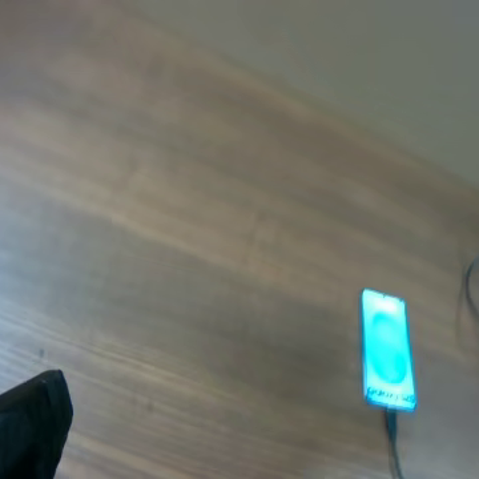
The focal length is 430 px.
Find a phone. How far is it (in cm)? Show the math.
Position in the image: (386, 351)
Edge pixels: (386, 295), (390, 408)
Span in the image = sqrt((390 - 386)**2 + (408 - 295)**2) = 113 px
True span ~ 14.4 cm
Depth = focal length * true span / span in the image = 430 * 14.4 / 113 = 54.8 cm
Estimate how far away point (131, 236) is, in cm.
46.8
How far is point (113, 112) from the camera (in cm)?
55.1
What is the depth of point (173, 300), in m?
0.45
